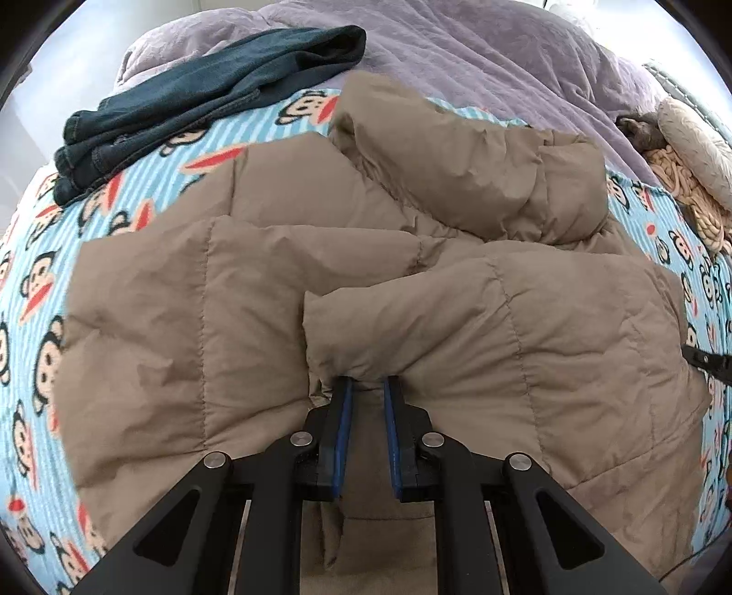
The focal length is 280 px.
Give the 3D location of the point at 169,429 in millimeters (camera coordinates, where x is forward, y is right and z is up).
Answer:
(78, -72, -43)

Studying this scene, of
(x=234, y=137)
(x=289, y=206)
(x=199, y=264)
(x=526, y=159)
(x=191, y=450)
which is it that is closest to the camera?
(x=191, y=450)

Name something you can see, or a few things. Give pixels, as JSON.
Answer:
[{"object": "lilac quilt", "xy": [481, 51]}]

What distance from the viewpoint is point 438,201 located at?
14.1cm

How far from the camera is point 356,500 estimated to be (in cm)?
8.4

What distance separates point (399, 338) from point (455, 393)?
0.104ft

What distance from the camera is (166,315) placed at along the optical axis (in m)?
0.091

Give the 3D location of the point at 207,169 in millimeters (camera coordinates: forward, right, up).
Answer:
(177, -127, 112)

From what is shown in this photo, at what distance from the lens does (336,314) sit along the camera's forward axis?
0.103m

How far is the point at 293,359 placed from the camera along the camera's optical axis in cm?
10.3

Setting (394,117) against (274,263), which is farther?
(394,117)

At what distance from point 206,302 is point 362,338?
0.062 meters

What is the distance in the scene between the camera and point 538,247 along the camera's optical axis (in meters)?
0.136

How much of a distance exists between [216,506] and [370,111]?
189 millimetres

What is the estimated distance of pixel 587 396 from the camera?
0.327 ft

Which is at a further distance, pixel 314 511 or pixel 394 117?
pixel 394 117

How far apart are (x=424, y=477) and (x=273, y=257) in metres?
0.093

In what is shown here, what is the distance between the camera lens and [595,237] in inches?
6.38
